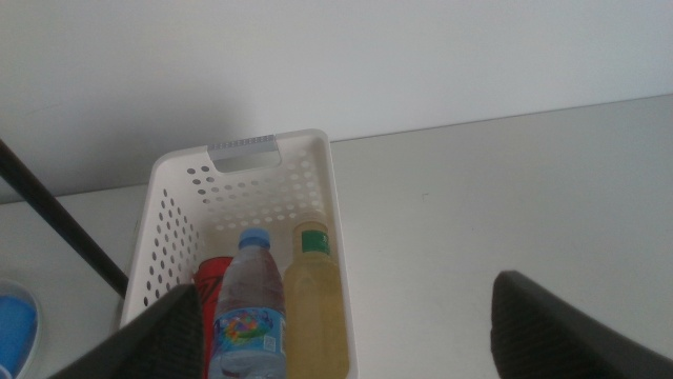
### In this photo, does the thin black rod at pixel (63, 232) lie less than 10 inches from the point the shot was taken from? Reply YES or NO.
NO

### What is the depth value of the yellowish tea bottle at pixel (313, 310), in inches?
16.8 inches

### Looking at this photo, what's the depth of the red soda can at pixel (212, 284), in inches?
18.9 inches

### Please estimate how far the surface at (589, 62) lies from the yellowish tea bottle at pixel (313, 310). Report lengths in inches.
18.3 inches

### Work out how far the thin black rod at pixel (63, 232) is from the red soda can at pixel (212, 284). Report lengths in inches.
5.7 inches

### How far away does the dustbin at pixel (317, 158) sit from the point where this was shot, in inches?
19.9 inches

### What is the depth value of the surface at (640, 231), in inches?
20.6 inches

